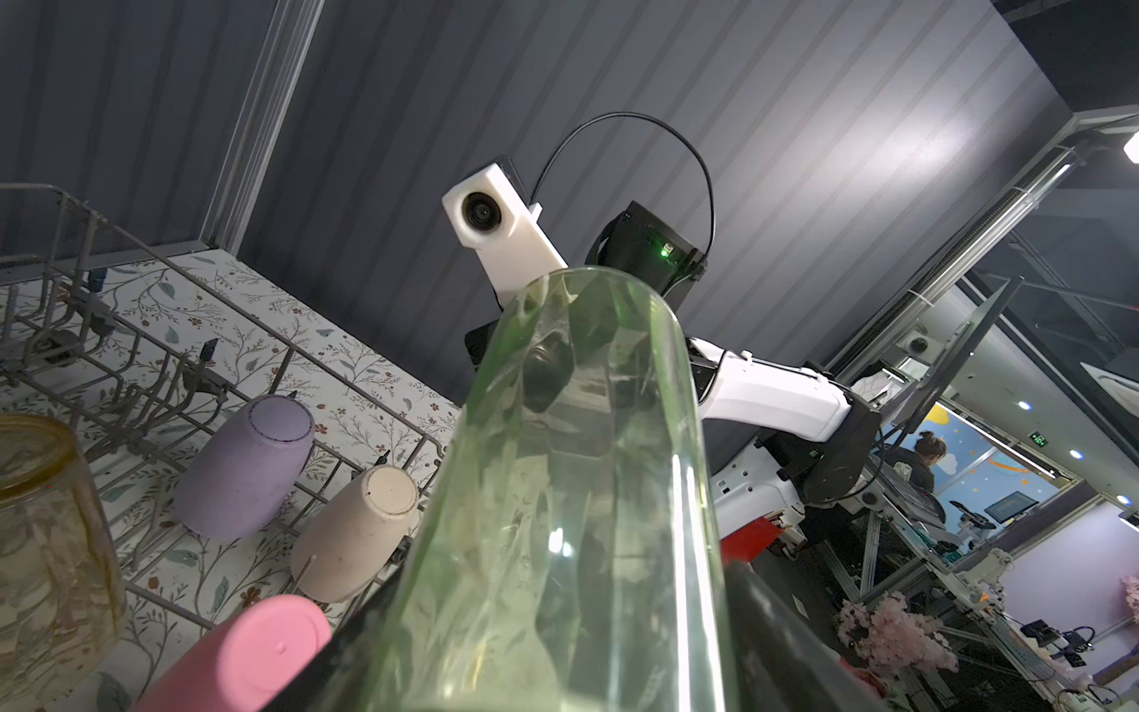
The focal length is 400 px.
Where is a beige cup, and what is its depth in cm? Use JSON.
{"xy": [353, 535], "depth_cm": 32.9}
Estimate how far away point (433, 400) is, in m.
0.721
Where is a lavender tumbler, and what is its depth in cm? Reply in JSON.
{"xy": [235, 485], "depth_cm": 31.8}
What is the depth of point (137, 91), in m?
0.463
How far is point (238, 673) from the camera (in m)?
0.211
